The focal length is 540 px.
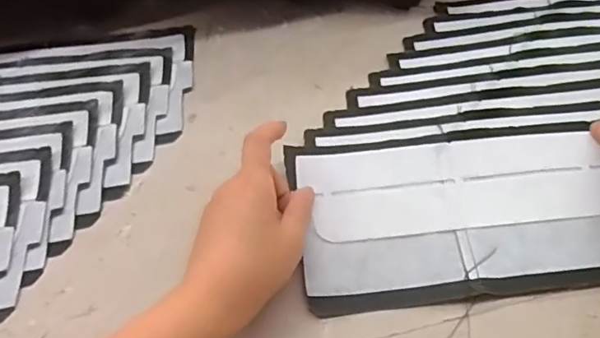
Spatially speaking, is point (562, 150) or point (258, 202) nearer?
point (258, 202)

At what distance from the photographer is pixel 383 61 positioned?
459mm

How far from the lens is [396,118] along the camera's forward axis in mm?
423

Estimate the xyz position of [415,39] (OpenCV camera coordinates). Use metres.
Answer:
(0.102, -0.114, 0.469)

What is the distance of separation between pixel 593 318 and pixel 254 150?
0.791ft

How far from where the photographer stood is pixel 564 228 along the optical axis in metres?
0.366

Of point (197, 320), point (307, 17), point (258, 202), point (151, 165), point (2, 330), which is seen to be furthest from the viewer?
point (307, 17)

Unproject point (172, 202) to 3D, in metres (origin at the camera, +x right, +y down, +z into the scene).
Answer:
(-0.094, 0.025, 0.408)

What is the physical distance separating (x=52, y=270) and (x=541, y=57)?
0.407m

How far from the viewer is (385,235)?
37.1 cm

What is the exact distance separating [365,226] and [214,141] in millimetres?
141

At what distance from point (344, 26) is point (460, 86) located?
124 millimetres

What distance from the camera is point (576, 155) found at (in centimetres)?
39.5

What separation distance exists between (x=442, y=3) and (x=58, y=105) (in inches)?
13.49

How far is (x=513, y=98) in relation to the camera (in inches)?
16.46

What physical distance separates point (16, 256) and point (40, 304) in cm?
4.2

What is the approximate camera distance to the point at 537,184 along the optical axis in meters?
0.384

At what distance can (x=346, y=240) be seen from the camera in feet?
1.213

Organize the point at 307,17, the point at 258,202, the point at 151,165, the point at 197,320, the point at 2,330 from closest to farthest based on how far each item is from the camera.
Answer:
the point at 197,320
the point at 258,202
the point at 2,330
the point at 151,165
the point at 307,17

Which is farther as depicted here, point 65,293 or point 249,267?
point 65,293

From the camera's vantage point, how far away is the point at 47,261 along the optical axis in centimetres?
38.7

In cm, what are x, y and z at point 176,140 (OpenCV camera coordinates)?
(-9.7, -2.3, 43.5)

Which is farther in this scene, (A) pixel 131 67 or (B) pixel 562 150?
(A) pixel 131 67
